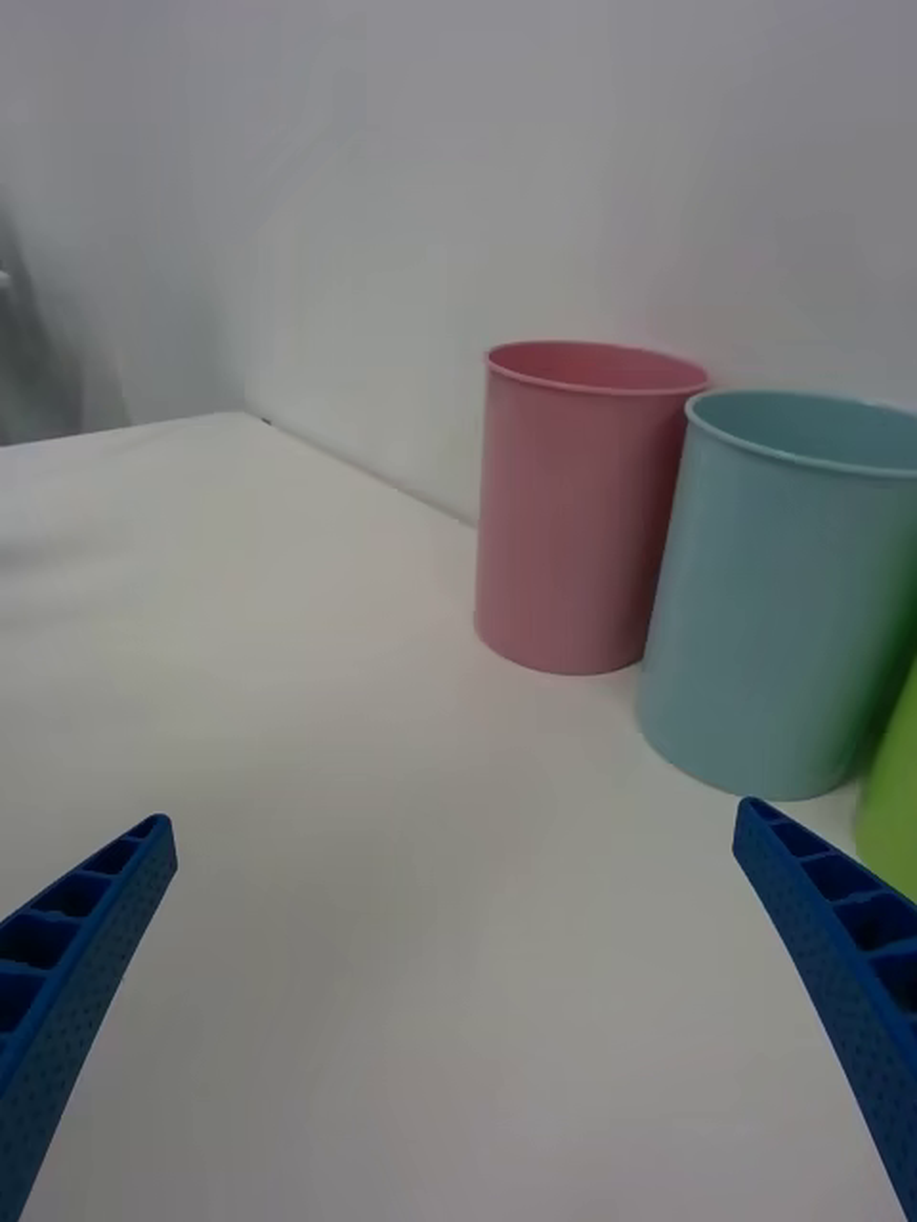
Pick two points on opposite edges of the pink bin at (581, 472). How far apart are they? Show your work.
Actual size ≈ 26.6 cm
Edge pixels: (582, 672), (599, 344)
Apparent size = sqrt((599 - 582)^2 + (672 - 344)^2) = 328 px
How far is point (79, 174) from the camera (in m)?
1.293
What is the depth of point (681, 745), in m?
0.491
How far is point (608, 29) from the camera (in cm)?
53.9
